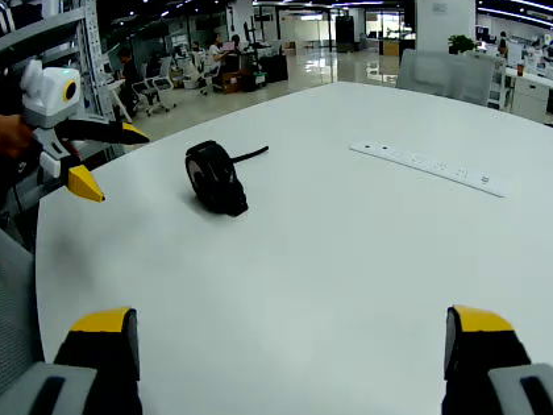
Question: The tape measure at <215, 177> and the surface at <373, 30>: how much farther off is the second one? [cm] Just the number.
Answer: 462.5

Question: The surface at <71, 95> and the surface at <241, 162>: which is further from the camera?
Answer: surface at <241, 162>

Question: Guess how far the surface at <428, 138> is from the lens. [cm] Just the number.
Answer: 51.4

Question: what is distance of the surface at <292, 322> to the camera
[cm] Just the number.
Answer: 23.2

